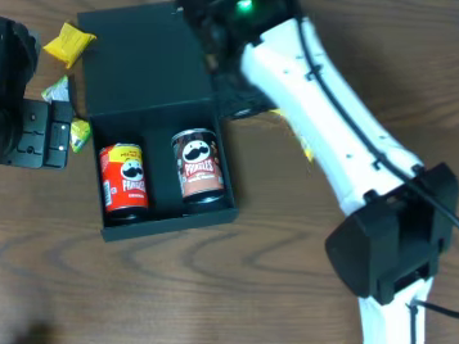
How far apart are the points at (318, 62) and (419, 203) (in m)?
0.155
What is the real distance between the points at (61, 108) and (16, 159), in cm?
6.7
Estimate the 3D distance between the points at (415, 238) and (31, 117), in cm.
36.5
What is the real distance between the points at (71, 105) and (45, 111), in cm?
3.4
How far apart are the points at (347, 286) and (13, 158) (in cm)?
33.8
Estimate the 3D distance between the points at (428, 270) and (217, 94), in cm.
31.6
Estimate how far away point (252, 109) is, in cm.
71.2
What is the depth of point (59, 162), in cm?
57.6
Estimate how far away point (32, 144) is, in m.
0.553
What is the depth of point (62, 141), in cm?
57.3
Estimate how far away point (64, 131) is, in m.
0.572
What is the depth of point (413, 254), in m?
0.517
